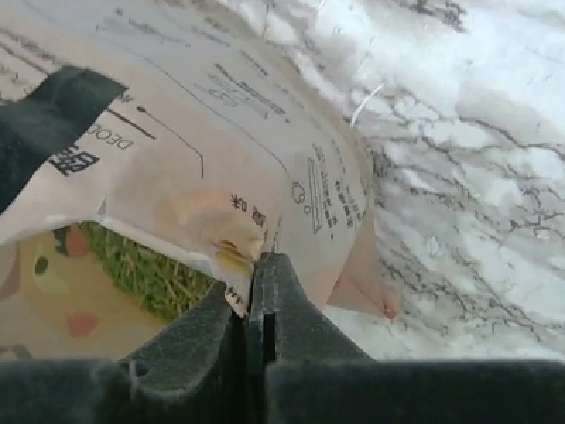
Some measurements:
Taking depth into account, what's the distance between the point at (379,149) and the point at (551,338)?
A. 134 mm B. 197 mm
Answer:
A. 134 mm
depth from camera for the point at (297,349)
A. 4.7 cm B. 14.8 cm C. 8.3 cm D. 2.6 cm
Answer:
C. 8.3 cm
